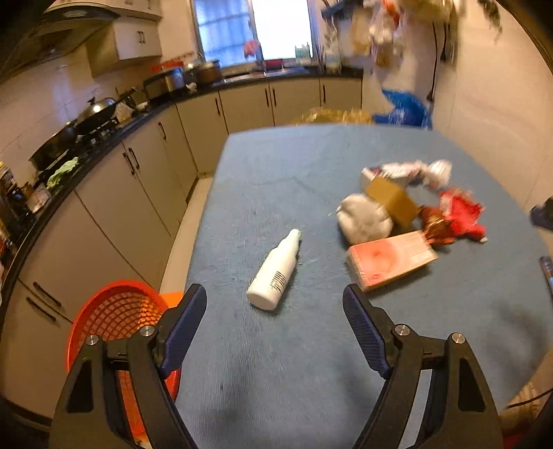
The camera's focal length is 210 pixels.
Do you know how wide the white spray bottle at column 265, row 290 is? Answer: 3 centimeters
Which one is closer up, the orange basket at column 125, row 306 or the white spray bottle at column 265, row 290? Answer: the white spray bottle
